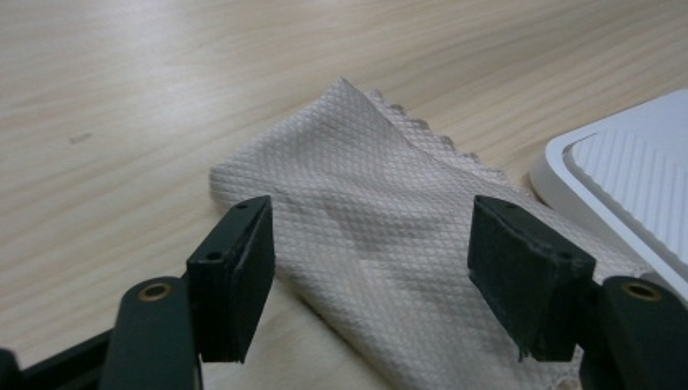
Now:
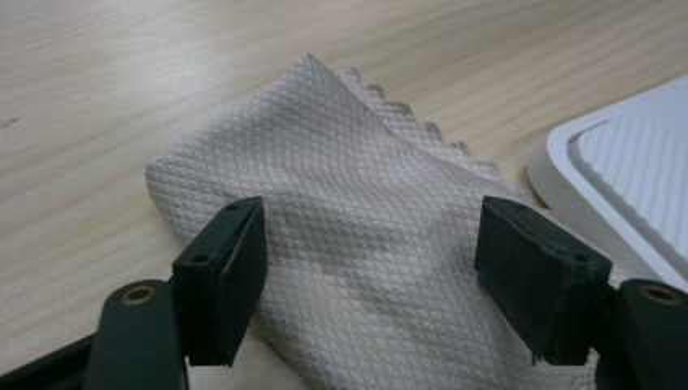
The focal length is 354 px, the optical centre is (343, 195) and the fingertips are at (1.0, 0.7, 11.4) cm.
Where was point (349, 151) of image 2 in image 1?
[377, 160]
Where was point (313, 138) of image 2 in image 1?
[347, 149]
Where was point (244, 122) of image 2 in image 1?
[290, 134]
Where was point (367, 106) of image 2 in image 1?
[391, 122]
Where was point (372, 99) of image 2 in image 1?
[394, 117]
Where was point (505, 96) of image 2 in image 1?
[508, 114]
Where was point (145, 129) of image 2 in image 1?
[199, 142]
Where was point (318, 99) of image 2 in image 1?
[351, 116]
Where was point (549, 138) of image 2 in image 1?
[547, 148]
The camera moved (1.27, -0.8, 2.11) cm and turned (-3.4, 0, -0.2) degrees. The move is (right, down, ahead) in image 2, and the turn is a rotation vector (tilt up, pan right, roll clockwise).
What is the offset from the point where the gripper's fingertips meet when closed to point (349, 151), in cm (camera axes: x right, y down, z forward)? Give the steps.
In image 1: (377, 160)
Lens distortion: small
With the camera's turn undone = (377, 160) rotated by (3.4, 0, 0.2) degrees = (377, 139)
Disparity in x = 377 − 349 = 28 px
Pixels from centre = 377 − 343 = 34 px
Depth = (focal length × move right − pixels from centre × move ahead) ÷ disparity = (354 × 1.27 − 34 × 2.11) ÷ 28 = (449.58 − 71.74) ÷ 28 = 377.84 ÷ 28 = 13.5 cm
Right of the camera = (x − centre x) × depth ÷ focal length = (349 − 343) × 13.5 ÷ 354 = 0.2 cm
Down from the camera = (y − centre y) × depth ÷ focal length = (151 − 195) × 13.5 ÷ 354 = -1.7 cm
Offset = (right, down, depth) − fingertips = (0.2, -1.7, 13.5) − (1.0, 0.7, 11.4) = (-0.8, -2.4, 2.1) cm
If I closed now, would that point be between the fingertips? no
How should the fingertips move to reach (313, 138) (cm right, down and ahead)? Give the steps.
In image 1: (347, 149)
Lens distortion: small
With the camera's turn undone = (347, 149) rotated by (3.4, 0, 0.2) degrees = (347, 127)
Disparity in x = 347 − 313 = 34 px
Pixels from centre = 347 − 343 = 4 px
Depth = (focal length × move right − pixels from centre × move ahead) ÷ disparity = (354 × 1.27 − 4 × 2.11) ÷ 34 = (449.58 − 8.44) ÷ 34 = 441.14 ÷ 34 = 13.0 cm
Right of the camera = (x − centre x) × depth ÷ focal length = (313 − 343) × 13.0 ÷ 354 = -1.1 cm
Down from the camera = (y − centre y) × depth ÷ focal length = (138 − 195) × 13.0 ÷ 354 = -2.1 cm
Offset = (right, down, depth) − fingertips = (-1.1, -2.1, 13.0) − (1.0, 0.7, 11.4) = (-2.1, -2.8, 1.6) cm
If I closed now, would that point be between the fingertips? no
